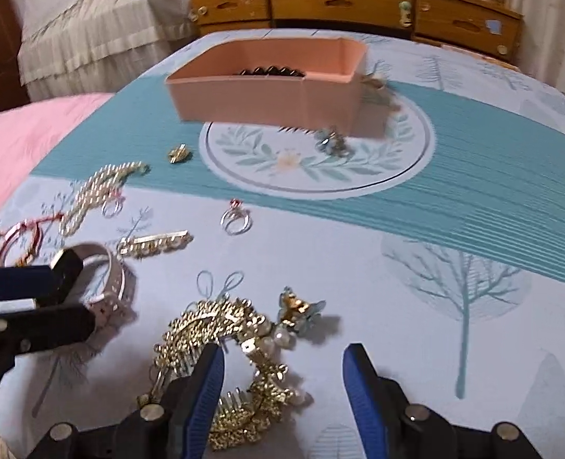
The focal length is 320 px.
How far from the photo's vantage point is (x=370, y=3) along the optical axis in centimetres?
81.4

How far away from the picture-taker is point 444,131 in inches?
9.79

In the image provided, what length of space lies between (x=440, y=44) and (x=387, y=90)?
0.793 meters

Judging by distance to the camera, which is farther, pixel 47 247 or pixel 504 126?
pixel 504 126

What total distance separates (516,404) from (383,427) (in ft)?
0.337

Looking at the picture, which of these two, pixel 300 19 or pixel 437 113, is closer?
pixel 437 113

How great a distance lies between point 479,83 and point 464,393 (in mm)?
378

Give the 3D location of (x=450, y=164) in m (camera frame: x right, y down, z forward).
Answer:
(0.128, -0.053, 0.218)

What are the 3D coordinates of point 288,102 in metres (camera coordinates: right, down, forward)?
(0.005, -0.102, 0.242)

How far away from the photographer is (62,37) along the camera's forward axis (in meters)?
1.191

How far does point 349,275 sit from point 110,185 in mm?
205

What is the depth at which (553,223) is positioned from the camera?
0.173 metres

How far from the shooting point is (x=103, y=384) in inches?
5.32

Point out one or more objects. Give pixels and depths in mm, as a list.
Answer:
- gold comb [237, 423]: 117 mm

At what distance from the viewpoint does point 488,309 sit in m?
0.141

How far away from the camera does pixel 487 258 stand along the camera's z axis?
0.530 ft

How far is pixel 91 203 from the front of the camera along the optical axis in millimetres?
229

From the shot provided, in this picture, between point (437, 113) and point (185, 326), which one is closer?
point (185, 326)
